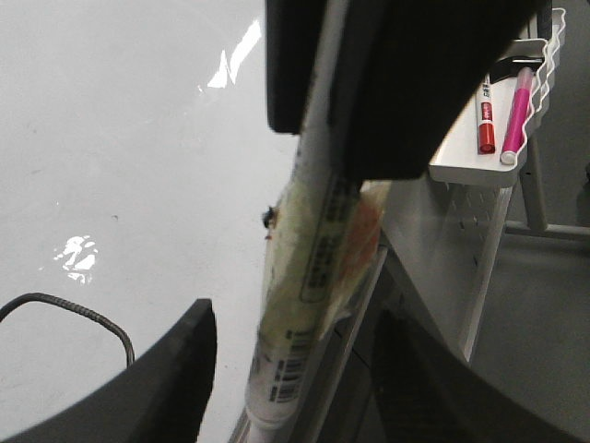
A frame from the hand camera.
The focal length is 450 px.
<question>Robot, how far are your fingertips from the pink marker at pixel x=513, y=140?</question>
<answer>0.405 m</answer>
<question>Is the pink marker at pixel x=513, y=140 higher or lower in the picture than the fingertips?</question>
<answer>higher</answer>
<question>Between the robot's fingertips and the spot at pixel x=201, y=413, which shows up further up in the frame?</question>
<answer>the robot's fingertips</answer>
